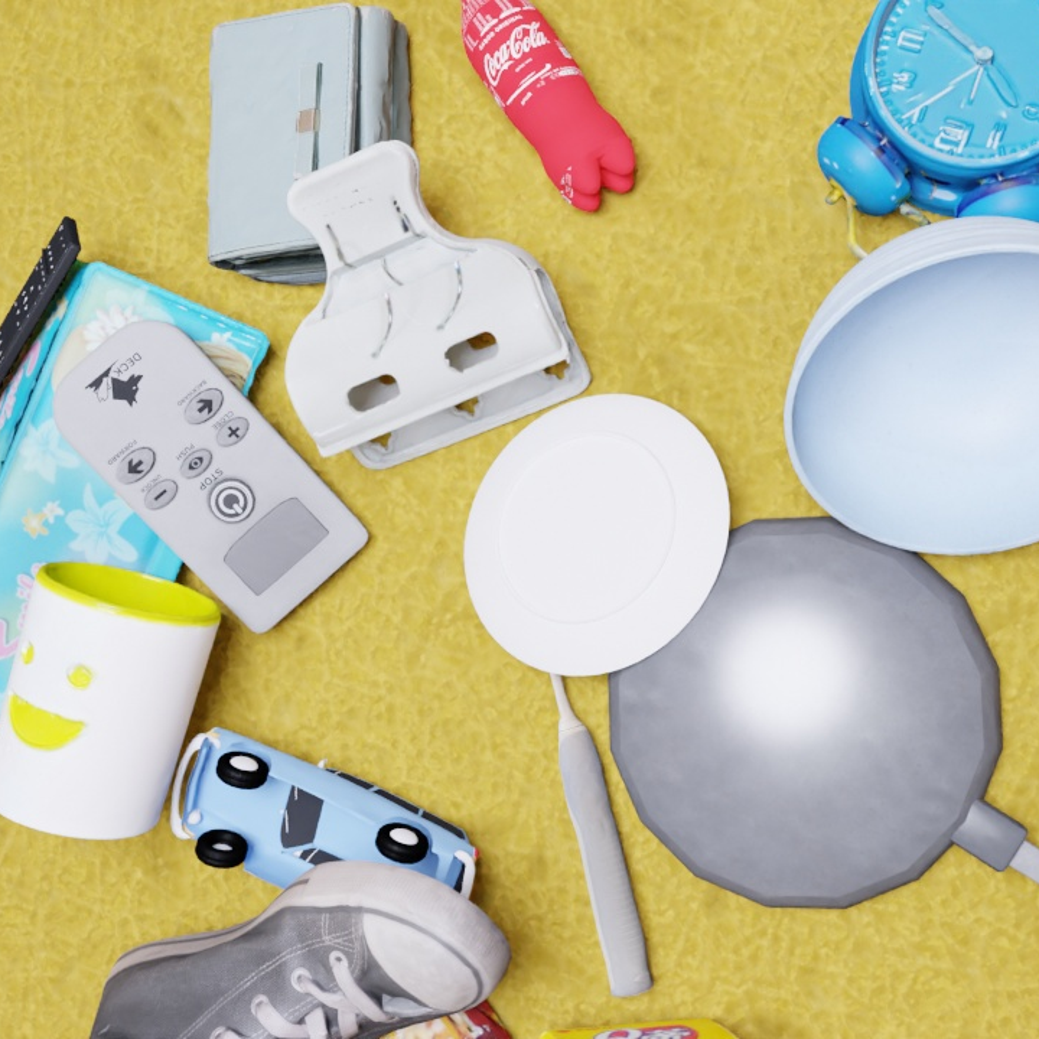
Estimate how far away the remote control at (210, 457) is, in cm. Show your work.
Opposite edges: (89, 352), (311, 594)
Actual size across the view ~ 15.6 cm
Size in pixels = sqrt((311 - 89)**2 + (594 - 352)**2) = 328 px
Focal length ~ 1320 px
Depth = focal length * actual size / size in pixels = 1320 * 15.6 / 328 = 62.8 cm
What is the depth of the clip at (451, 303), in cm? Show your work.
Opposite edges: (344, 158), (462, 439)
Actual size across the view ~ 13.7 cm
Size in pixels = sqrt((462 - 344)**2 + (439 - 158)**2) = 305 px
Depth = focal length * actual size / size in pixels = 1320 * 13.7 / 305 = 59.3 cm
